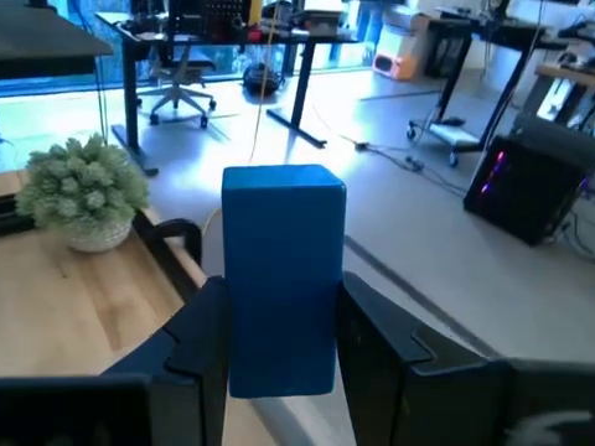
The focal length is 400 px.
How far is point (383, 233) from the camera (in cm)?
220.5
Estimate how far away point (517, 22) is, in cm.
277.2
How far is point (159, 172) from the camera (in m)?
2.517
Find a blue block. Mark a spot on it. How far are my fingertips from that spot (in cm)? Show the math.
Where the fingertips would meet: at (278, 293), depth ~ 10.9 cm
Blue block: at (283, 200), depth ~ 9.2 cm
Forward = object depth - fingertip depth = 9.2 - 10.9 = -1.7 cm
Right of the fingertips ~ -0.1 cm
Down from the fingertips ~ -2.4 cm
Straight-line distance = sqrt(forward**2 + right**2 + down**2) = sqrt((-1.7)**2 + (-0.1)**2 + (-2.4)**2) = 2.9 cm
